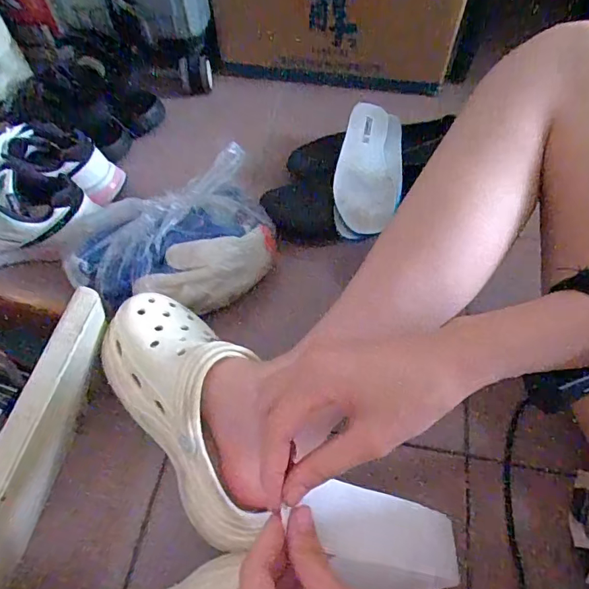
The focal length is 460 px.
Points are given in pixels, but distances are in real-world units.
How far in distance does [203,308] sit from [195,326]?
0.227 ft

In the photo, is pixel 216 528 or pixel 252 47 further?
pixel 252 47

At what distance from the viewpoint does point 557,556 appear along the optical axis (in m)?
0.389

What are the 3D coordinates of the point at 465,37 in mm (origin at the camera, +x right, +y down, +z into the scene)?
(257, -385, 696)

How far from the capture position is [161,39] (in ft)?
2.430

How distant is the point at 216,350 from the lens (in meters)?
0.414

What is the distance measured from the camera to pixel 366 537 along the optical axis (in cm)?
30.2

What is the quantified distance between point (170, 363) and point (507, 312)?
281mm

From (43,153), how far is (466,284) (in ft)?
1.850

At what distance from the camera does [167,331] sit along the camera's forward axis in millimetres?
451

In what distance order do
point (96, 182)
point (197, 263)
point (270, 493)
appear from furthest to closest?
point (96, 182)
point (197, 263)
point (270, 493)

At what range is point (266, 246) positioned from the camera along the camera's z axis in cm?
54.5

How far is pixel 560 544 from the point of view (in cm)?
39.1

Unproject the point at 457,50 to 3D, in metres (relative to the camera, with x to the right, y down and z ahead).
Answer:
(0.254, -0.378, 0.719)

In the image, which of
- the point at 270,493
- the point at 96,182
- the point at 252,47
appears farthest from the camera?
the point at 252,47

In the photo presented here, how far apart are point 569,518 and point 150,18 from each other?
2.723 ft

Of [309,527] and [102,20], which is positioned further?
[102,20]

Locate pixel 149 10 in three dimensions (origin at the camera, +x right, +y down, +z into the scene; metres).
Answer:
(-0.220, -0.432, 0.705)

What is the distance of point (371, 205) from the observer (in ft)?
1.898

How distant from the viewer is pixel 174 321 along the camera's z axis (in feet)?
1.535

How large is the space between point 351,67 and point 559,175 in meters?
0.500

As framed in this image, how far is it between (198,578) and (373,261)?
29.9 cm
